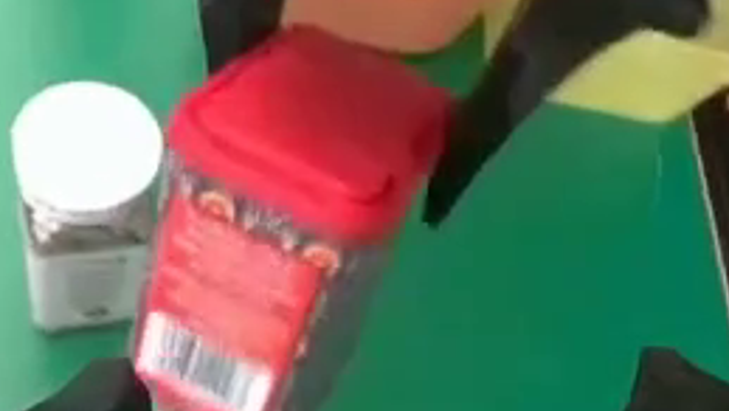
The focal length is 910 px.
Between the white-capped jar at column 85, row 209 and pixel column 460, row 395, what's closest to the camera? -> The white-capped jar at column 85, row 209.
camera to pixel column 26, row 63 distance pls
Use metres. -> 0.405 metres.
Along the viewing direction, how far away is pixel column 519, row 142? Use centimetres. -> 46.5 centimetres.
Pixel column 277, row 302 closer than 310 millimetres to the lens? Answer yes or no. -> Yes.
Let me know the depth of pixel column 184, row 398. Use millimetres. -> 206 millimetres.
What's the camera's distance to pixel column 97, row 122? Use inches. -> 10.9 inches.
